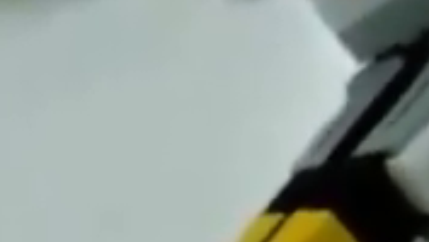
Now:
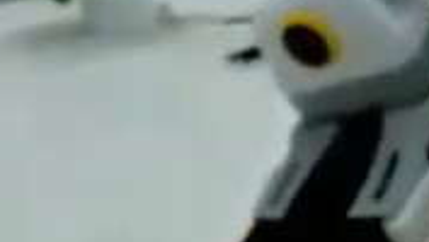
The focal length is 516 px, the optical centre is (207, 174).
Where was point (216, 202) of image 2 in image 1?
[254, 187]
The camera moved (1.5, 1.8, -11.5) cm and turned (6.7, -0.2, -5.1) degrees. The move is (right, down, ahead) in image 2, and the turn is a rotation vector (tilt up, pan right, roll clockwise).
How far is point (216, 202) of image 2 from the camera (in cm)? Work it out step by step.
In image 1: (254, 187)
Lens distortion: small
With the camera's turn undone = (254, 187) rotated by (-6.7, 0.2, 5.1) degrees = (252, 252)
Disparity in y = 252 - 202 = 50 px
Pixels from centre = 252 - 174 = 78 px
Depth = (focal length * move down - pixels from centre * move ahead) / disparity = (516 * 1.8 - 78 * (-11.5)) / 50 = (928.8 - (-897)) / 50 = 1825.8 / 50 = 36.5 cm
